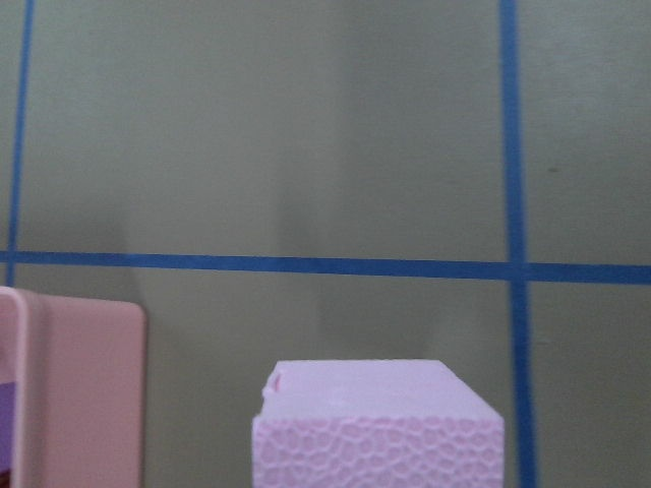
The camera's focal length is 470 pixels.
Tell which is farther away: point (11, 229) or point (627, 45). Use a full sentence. Between point (11, 229) and point (627, 45), the greater distance from the camera belongs to point (11, 229).
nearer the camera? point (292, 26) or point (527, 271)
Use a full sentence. Of the two, point (292, 26) and point (527, 271), the one nearest the camera is point (527, 271).
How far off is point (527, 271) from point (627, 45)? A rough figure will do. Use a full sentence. The direct distance between point (627, 45) and point (527, 271) works out to 136 mm.
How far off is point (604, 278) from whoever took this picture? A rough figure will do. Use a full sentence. Point (604, 278) appears at a camera distance of 250 mm.
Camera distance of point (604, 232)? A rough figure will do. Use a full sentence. From the viewpoint of this photo, point (604, 232) is 252 mm away.
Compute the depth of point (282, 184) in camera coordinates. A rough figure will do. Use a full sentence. In camera coordinates, point (282, 184) has a depth of 325 mm.
